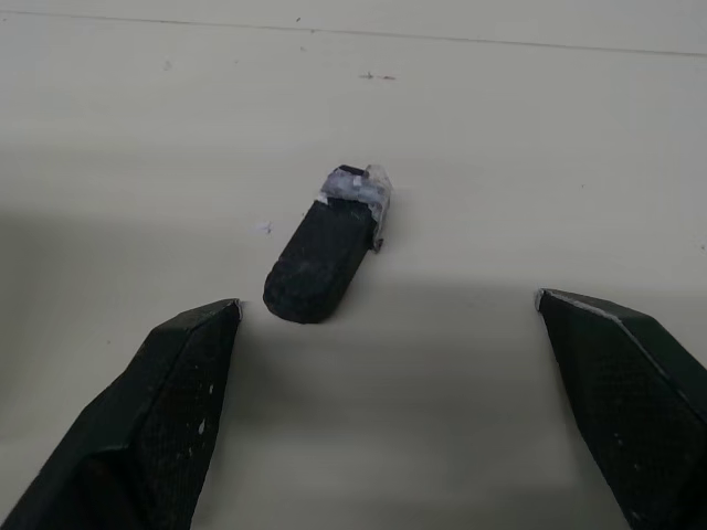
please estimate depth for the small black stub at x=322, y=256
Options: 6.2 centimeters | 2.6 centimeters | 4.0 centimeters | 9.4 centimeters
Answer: 9.4 centimeters
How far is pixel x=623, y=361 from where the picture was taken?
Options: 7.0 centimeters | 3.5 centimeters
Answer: 7.0 centimeters
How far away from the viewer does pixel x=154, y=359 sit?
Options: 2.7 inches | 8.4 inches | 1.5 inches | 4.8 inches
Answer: 2.7 inches
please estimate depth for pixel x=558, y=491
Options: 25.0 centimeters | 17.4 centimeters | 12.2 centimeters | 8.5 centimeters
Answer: 8.5 centimeters
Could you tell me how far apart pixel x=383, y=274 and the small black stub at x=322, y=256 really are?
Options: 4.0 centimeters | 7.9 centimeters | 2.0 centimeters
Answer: 2.0 centimeters
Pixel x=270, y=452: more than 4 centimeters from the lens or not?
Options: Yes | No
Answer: Yes
